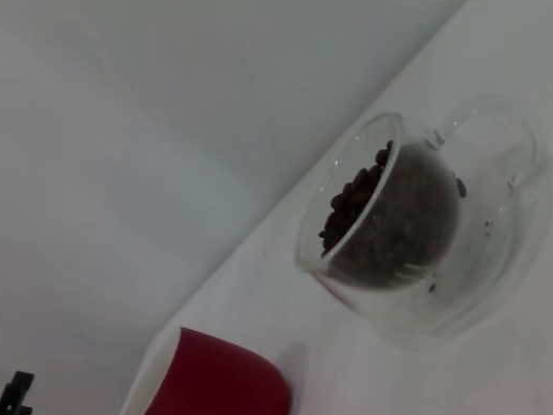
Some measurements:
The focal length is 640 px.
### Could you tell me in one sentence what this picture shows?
A tilted view shows a clear glass pitcher holding dark coffee beans on a white surface, with a red cup partly in view at the bottom.

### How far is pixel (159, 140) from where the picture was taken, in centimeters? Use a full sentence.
In camera coordinates, pixel (159, 140) has a depth of 72.6 centimeters.

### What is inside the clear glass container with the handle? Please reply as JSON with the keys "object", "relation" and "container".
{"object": "coffee beans", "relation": "in", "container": "clear glass pitcher"}

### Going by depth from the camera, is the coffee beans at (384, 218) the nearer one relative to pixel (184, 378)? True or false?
True

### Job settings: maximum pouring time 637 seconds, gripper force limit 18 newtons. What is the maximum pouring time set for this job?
637 seconds

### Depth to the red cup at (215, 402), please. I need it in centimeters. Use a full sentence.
The distance from the camera to the red cup at (215, 402) comes out to 39.7 centimeters.

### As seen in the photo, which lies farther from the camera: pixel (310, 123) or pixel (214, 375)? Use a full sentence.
Of pixel (310, 123) and pixel (214, 375), the camera is farther from pixel (310, 123).

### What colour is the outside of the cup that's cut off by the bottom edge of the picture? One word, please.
Red

